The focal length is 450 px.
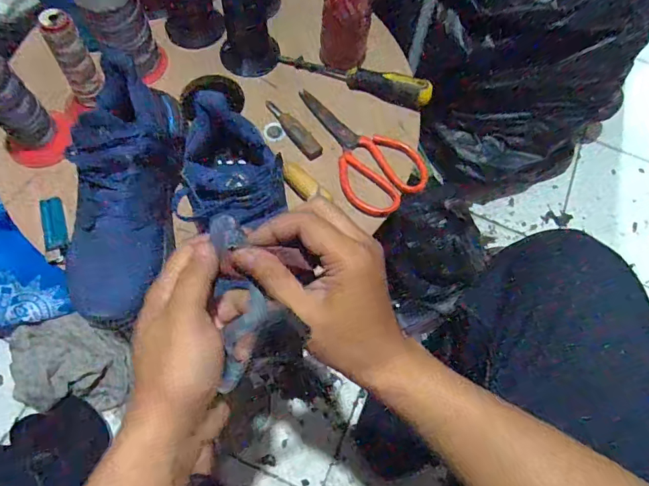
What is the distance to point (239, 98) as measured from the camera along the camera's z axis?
0.60 metres

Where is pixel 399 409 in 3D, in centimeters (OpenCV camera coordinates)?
(5.2, 11.5, 31.3)

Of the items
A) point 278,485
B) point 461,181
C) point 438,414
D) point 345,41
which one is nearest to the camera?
point 438,414

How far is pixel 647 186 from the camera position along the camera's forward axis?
973mm

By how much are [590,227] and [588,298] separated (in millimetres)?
606

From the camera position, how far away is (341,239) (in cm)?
30.1

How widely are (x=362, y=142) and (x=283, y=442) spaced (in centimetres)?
50.7

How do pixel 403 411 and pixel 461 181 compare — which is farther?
pixel 461 181

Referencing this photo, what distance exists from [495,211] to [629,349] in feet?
1.89

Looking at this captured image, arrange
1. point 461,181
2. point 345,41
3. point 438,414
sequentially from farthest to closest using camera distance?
point 461,181
point 345,41
point 438,414

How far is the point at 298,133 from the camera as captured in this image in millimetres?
573

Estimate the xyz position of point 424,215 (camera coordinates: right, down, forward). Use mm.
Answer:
(170, -47, 772)

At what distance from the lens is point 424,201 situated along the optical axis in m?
0.77

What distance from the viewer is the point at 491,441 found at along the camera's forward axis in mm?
305

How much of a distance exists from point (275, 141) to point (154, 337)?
1.190ft

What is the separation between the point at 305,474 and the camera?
74.4 centimetres

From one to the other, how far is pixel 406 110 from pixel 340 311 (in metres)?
0.37

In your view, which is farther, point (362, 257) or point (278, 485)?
point (278, 485)

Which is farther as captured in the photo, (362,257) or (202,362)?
(362,257)

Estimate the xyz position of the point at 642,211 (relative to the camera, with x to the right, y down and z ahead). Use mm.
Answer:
(664, -65, 949)

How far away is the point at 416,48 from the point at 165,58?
394 mm

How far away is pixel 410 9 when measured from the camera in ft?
2.35

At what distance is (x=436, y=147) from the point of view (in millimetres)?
867
